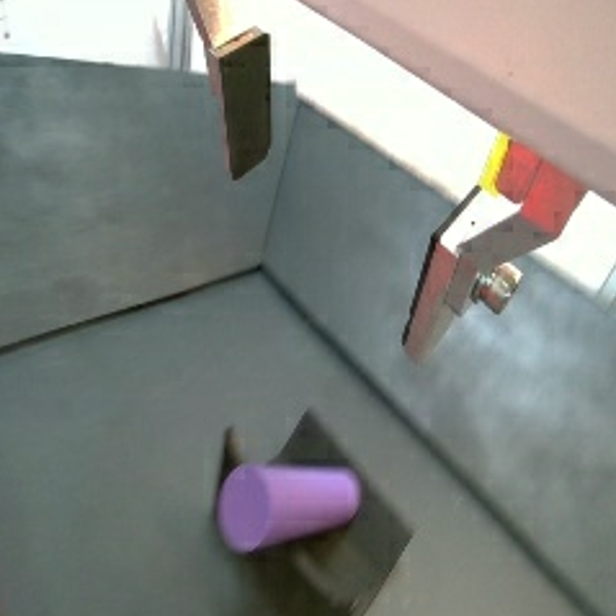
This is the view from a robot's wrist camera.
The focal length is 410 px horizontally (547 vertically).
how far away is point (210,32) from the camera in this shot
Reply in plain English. 14.0 cm.
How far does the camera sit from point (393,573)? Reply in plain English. Point (393,573) sits about 33.1 cm away.
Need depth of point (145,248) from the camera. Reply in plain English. Looks like 45.5 cm.
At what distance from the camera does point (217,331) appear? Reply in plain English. Roughly 46.7 cm.
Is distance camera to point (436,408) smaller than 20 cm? No
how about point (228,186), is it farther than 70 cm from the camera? No
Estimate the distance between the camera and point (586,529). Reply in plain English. That's 37.4 cm.
